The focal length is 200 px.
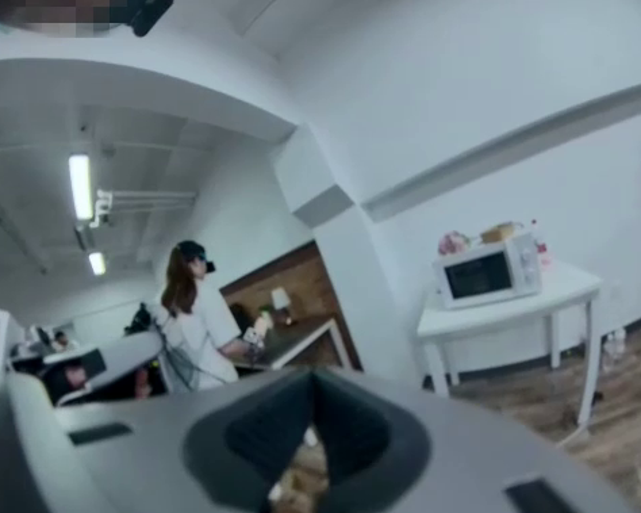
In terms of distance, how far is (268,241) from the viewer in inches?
78.22

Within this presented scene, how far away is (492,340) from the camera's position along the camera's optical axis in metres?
1.099

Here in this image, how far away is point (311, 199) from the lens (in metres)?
1.350

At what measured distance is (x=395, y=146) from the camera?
3.842 feet

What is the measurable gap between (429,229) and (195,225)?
3.184 meters

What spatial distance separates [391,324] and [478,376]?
82.4 centimetres

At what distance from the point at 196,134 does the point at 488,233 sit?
2965 mm

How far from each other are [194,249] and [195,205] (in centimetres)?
245.4

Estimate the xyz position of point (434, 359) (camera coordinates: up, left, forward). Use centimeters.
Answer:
(-48.0, -54.7, 82.5)

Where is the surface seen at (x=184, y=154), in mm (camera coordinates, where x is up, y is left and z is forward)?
(1393, 1804, 2260)

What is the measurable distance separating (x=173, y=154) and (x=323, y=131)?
2116mm

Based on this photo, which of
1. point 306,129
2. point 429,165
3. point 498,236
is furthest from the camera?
point 306,129

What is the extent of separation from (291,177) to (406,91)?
973mm

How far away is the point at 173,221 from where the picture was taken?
3.461m

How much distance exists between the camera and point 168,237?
379.7cm

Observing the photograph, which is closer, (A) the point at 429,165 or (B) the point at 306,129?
(A) the point at 429,165

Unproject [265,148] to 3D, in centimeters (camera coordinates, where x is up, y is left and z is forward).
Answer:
(106.9, 52.7, 183.1)

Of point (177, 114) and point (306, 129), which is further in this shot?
point (306, 129)

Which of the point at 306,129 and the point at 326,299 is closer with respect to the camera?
the point at 306,129

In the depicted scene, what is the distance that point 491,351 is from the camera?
110.4 centimetres

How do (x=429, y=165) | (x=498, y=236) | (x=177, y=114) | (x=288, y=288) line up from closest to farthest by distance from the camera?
(x=498, y=236), (x=177, y=114), (x=429, y=165), (x=288, y=288)

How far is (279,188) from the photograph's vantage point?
1802 mm

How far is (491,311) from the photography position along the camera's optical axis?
27.17 inches
